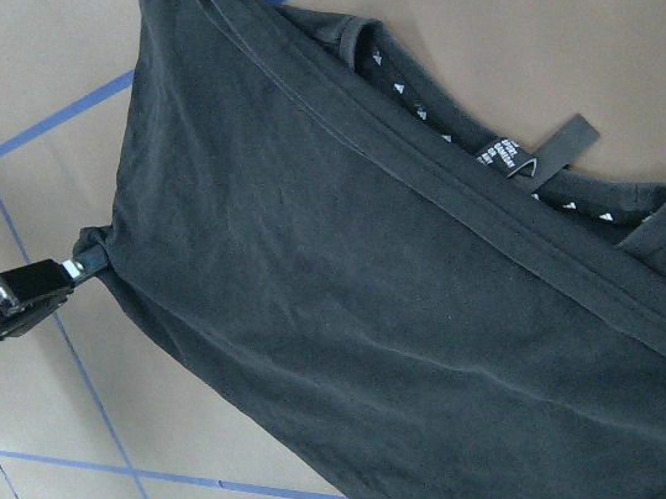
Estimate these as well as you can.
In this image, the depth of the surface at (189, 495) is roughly 64 centimeters.
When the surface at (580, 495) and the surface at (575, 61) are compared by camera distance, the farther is the surface at (580, 495).
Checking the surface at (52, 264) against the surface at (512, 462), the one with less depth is the surface at (512, 462).
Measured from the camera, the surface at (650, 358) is 31 centimeters away.
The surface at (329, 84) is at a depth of 36 centimeters.
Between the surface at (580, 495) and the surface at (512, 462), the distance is 5 centimeters.
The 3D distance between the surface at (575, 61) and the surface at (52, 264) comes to 45 centimeters.
